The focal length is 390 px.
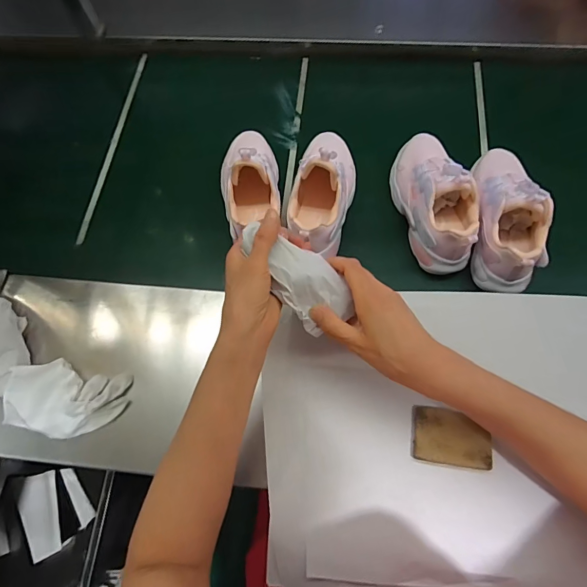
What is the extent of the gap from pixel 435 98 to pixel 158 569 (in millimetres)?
769

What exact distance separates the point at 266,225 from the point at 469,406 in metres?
0.236

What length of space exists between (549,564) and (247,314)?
358mm

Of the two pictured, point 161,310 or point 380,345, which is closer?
point 380,345

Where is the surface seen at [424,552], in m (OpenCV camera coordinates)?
(0.119, 0.237, 0.353)

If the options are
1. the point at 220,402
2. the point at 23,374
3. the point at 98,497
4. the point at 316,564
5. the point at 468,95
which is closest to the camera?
the point at 220,402

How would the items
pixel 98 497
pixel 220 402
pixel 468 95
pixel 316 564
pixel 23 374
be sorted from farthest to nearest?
pixel 98 497, pixel 468 95, pixel 23 374, pixel 316 564, pixel 220 402

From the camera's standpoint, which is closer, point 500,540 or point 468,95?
point 500,540

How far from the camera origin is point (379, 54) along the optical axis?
0.741 metres

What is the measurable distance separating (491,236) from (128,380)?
19.71 inches

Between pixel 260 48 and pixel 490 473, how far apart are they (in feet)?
2.528

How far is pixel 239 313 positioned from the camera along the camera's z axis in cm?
33.2

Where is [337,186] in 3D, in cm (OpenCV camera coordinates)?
(5.8, -14.2, 51.1)

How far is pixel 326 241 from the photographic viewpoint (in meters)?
0.512

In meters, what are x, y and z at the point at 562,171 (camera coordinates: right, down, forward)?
(0.511, -0.232, 0.735)

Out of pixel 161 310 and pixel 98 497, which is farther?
pixel 98 497

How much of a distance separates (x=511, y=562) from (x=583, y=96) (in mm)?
743

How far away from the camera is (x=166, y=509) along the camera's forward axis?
1.063 feet

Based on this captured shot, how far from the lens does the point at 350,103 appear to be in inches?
27.21

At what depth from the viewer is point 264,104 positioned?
68.8cm

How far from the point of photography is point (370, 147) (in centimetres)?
67.8

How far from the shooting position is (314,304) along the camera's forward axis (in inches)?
14.48

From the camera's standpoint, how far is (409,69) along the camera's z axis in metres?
0.714
